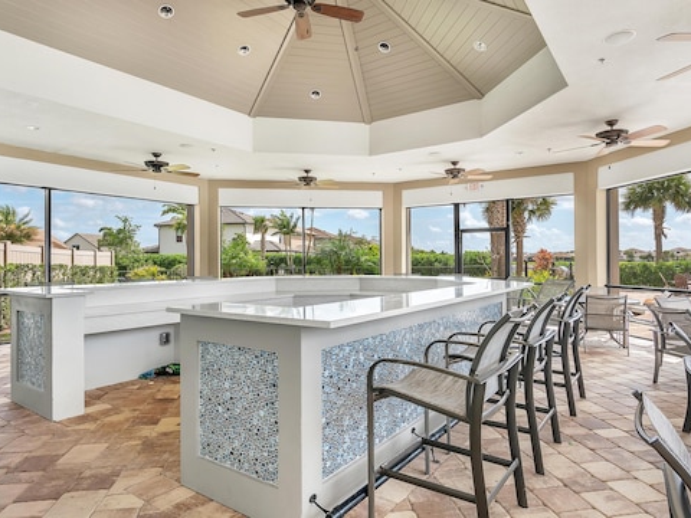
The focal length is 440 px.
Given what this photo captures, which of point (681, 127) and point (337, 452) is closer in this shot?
point (337, 452)

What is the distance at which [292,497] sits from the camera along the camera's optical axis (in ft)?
6.40

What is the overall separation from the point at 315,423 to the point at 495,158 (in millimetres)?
6497

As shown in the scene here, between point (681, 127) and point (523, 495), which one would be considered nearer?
point (523, 495)

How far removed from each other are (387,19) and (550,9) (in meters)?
2.81

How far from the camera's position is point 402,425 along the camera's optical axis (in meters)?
2.72

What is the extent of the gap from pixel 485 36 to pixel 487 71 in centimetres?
56

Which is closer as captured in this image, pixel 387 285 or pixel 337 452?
pixel 337 452

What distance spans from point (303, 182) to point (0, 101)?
4.24 m

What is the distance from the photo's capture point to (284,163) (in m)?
7.56

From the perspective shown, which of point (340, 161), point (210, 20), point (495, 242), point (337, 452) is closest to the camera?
point (337, 452)

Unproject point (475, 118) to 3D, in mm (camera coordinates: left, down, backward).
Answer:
(-1824, -1958, -6089)

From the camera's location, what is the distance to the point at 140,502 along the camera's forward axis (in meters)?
2.27

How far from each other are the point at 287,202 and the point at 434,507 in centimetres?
802

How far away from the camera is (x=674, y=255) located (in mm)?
6207

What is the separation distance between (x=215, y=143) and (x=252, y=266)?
4.56 m

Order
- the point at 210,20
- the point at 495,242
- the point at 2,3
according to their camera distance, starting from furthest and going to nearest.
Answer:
the point at 495,242, the point at 210,20, the point at 2,3

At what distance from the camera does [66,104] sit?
4.77 m

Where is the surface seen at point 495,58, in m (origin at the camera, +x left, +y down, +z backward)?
(-1.81, -2.41, -5.22)

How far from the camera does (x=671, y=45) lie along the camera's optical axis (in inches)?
138

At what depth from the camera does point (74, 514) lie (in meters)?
2.20

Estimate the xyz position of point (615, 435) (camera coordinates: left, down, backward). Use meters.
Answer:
(-1.87, 1.22, -2.98)

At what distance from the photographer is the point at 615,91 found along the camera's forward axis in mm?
4481
